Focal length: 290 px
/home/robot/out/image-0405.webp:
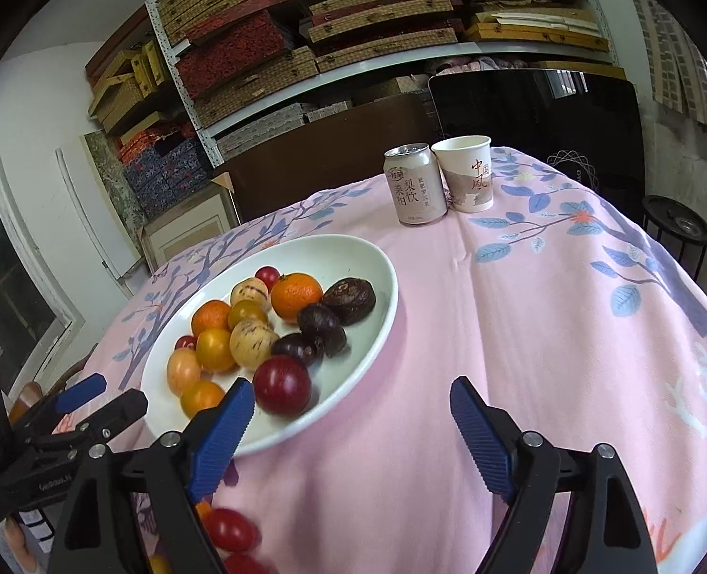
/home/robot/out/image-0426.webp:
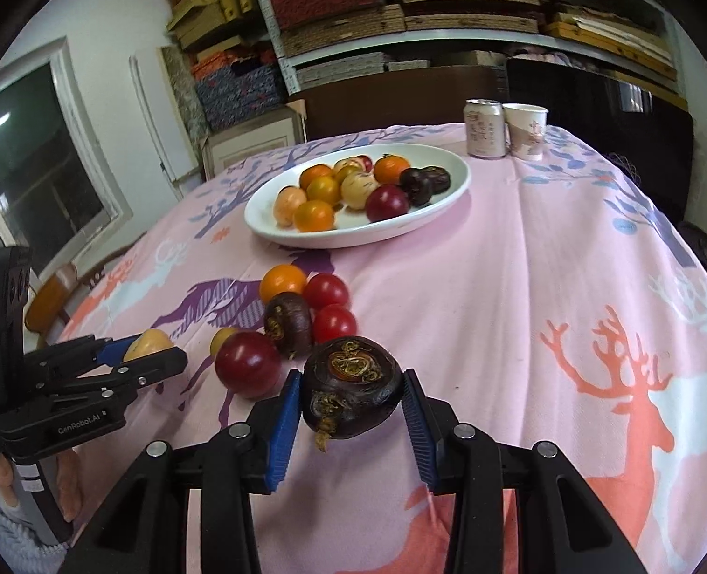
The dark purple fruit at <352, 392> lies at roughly 10 cm from the camera.
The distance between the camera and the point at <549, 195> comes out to 26 cm.
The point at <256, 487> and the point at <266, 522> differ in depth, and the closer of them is the point at <256, 487>.
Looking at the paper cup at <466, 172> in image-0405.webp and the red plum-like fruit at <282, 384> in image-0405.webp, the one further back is the paper cup.
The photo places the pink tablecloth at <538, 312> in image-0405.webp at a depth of 17 cm.
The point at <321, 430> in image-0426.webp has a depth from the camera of 10 cm.
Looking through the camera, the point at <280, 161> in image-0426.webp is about 56 cm away.
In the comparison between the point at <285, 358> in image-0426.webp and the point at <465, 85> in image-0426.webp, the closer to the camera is the point at <285, 358> in image-0426.webp.
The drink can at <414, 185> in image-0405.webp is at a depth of 30 cm.
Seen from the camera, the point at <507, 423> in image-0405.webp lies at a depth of 7 cm.
